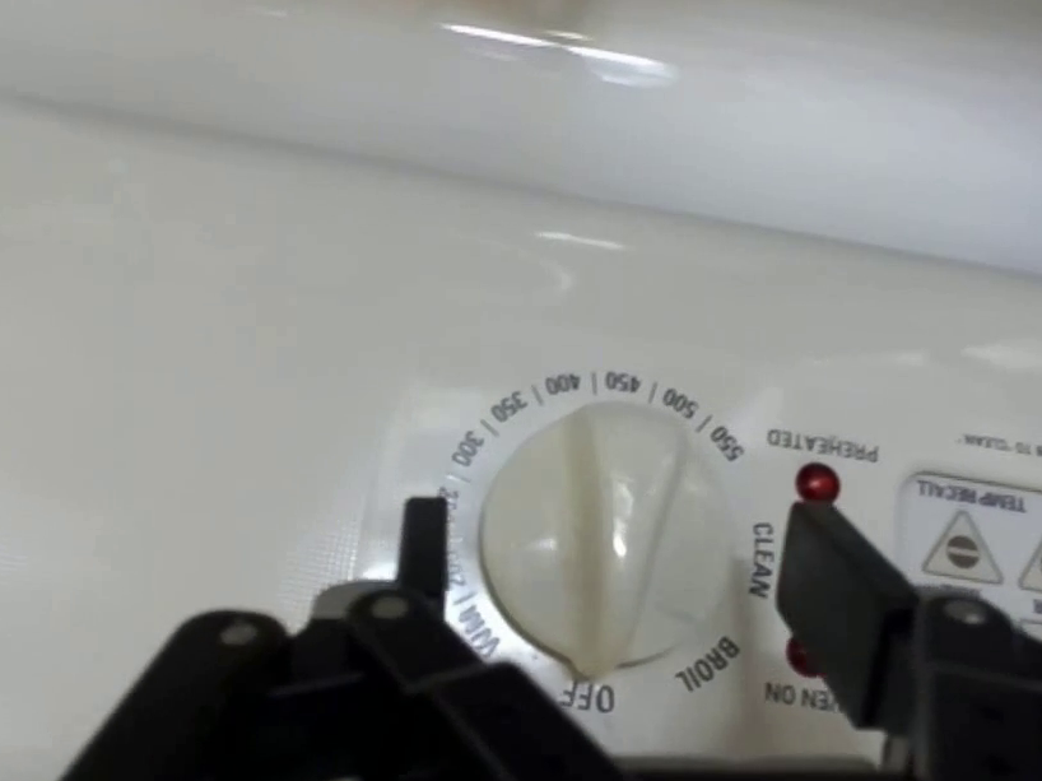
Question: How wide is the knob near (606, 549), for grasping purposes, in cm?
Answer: ~5.1 cm

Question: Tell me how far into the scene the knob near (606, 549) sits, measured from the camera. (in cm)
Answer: ~18.2 cm

